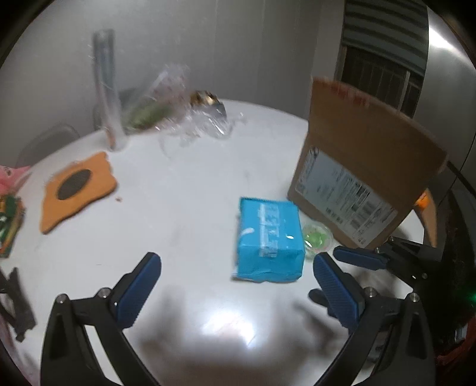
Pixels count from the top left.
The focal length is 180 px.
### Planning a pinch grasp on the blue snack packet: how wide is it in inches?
About 2.6 inches

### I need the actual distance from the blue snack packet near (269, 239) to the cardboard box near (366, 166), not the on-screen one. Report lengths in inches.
About 5.0 inches

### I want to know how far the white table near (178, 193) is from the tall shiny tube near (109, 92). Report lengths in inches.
About 11.4 inches

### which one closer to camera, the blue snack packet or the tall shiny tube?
The blue snack packet

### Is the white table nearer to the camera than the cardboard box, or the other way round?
The cardboard box

